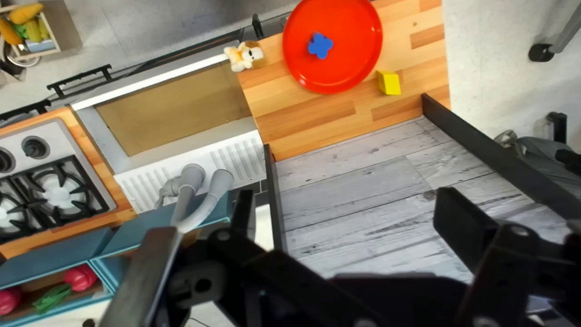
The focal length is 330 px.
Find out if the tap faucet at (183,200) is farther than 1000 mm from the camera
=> no
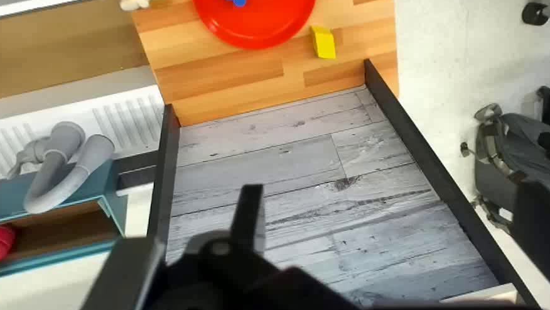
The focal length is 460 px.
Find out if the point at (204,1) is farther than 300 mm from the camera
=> yes
